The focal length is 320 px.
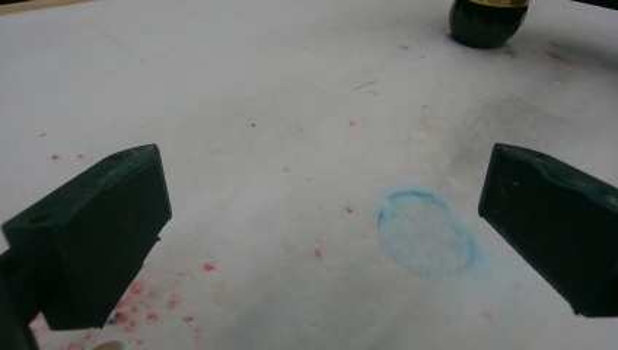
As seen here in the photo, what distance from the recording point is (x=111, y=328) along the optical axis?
0.426 ft

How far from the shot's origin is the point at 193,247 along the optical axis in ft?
0.570

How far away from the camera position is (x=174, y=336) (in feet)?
0.440

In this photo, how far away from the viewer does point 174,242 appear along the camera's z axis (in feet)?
0.572

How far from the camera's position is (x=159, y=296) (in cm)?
14.5

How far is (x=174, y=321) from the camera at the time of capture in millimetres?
139

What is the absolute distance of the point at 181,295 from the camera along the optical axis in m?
0.152

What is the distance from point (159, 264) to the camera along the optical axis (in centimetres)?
15.9
